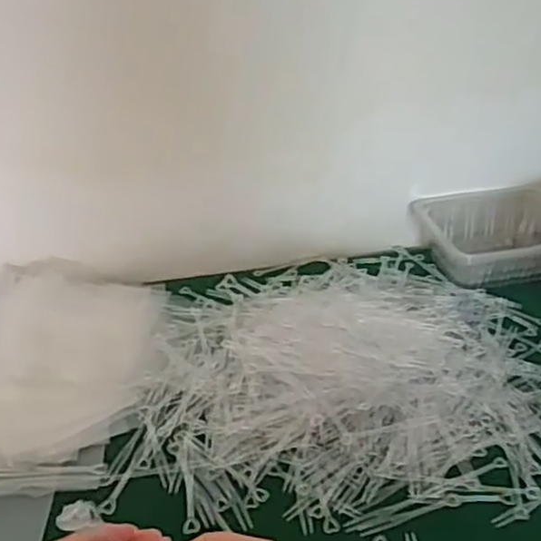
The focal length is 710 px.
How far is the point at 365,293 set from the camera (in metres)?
0.722

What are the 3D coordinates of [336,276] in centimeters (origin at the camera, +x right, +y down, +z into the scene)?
(7.2, 0.7, 76.4)

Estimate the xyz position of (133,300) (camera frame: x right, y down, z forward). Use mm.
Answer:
(-132, 31, 714)

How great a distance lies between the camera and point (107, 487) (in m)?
0.547

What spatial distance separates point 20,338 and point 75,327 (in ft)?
0.154

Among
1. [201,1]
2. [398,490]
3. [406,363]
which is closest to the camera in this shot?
[398,490]

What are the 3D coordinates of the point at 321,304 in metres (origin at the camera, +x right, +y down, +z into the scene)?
(0.048, 0.032, 0.650)

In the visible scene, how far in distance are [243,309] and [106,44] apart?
31.4 centimetres

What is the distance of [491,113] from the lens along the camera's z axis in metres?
0.880

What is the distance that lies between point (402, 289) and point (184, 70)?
12.59 inches

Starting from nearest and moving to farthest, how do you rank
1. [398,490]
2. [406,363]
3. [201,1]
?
[398,490]
[406,363]
[201,1]

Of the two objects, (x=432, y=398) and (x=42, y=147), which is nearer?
(x=432, y=398)

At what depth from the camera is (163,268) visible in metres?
0.819

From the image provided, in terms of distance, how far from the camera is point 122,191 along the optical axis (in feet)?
2.656

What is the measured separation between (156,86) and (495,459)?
510mm

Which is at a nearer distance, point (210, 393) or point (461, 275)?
point (210, 393)

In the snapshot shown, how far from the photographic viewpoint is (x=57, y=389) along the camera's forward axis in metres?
0.615

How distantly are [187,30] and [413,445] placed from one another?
471 mm

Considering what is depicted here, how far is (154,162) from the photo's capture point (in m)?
0.803

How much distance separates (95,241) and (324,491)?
41.3 centimetres

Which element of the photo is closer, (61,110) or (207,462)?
(207,462)

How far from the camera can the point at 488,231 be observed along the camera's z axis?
0.834 metres

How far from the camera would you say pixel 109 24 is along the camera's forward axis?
76.0cm
